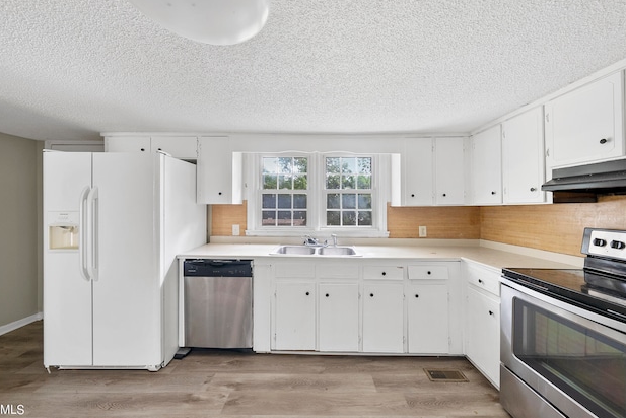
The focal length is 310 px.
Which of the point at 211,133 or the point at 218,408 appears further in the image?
the point at 211,133

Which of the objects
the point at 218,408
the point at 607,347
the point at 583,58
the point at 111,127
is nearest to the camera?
the point at 607,347

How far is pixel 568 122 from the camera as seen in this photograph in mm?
2022

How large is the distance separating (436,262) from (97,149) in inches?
157

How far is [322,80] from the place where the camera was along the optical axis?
196 centimetres

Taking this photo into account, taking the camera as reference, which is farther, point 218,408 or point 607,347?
point 218,408

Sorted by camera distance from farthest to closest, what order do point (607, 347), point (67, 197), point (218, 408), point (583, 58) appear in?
point (67, 197) > point (218, 408) > point (583, 58) > point (607, 347)

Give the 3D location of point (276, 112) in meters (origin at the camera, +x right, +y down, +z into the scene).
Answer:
(-0.30, -0.80, 2.59)

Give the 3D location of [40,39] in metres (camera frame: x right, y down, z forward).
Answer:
(-1.31, -0.82, 1.52)

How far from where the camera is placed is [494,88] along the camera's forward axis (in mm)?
2102

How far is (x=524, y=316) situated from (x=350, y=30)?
1.90 m

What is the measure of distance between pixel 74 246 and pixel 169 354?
121cm

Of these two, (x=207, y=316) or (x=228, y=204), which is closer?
(x=207, y=316)

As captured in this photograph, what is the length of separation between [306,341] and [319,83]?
2171 millimetres

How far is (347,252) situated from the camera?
332cm

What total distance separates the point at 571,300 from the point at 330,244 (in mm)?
2233

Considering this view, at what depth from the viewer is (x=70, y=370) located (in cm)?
260

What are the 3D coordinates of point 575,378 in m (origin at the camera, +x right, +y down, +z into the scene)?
(1.32, 0.85, 1.55)

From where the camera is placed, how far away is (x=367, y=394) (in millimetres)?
2278

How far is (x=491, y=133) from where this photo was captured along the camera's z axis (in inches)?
112

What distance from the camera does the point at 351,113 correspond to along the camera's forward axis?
260 cm

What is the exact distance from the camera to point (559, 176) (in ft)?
6.49

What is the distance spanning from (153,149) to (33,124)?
105 centimetres
